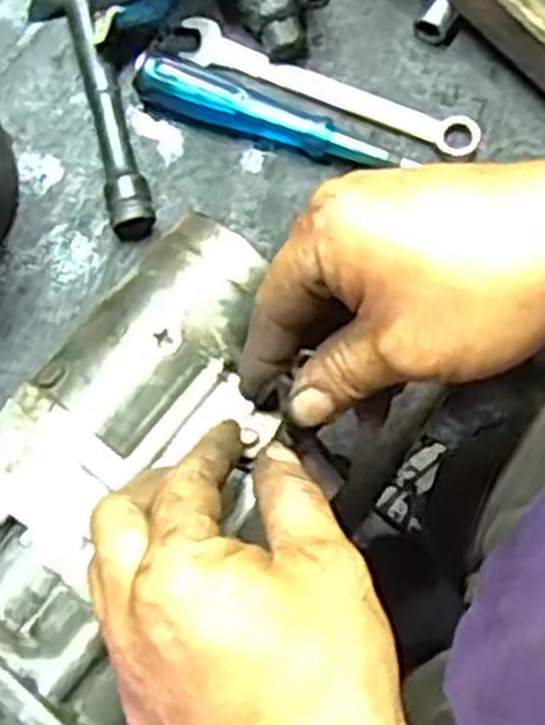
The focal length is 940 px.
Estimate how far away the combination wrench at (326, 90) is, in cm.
50.2
